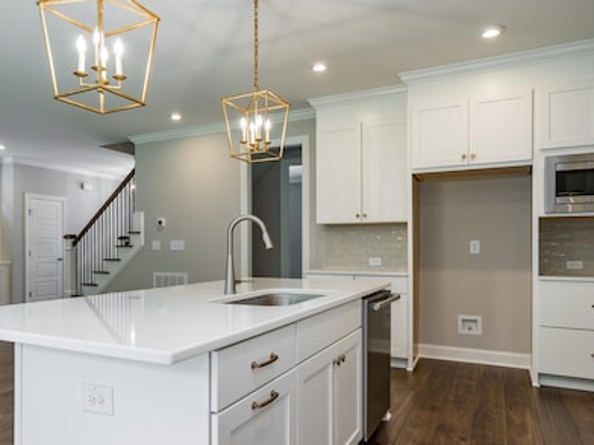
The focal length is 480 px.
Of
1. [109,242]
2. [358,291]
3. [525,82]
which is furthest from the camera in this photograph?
[109,242]

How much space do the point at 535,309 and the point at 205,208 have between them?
371cm

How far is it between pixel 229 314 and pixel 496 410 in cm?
243

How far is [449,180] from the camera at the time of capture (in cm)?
471

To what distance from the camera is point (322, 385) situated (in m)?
1.95

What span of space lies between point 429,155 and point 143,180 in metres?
3.81

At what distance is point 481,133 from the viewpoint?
13.5ft

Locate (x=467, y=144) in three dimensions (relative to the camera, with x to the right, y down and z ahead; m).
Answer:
(1.36, -0.62, 4.15)

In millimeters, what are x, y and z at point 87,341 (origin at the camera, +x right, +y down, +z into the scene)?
(-518, 293, 1128)

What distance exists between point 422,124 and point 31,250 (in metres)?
6.70

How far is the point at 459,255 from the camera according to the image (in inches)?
185

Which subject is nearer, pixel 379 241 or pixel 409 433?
pixel 409 433

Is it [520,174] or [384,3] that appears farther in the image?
[520,174]

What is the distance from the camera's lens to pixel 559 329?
12.4 ft

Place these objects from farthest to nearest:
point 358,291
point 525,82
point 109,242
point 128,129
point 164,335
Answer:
point 109,242
point 128,129
point 525,82
point 358,291
point 164,335

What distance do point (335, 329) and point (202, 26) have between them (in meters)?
2.32

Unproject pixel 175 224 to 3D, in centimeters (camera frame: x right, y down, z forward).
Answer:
(-159, 3, 614)

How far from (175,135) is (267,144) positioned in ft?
11.4

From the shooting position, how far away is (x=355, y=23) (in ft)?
11.2

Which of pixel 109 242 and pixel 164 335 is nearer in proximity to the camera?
pixel 164 335

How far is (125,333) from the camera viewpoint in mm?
1233

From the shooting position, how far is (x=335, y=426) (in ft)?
6.81

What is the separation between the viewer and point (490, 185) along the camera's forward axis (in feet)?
15.1
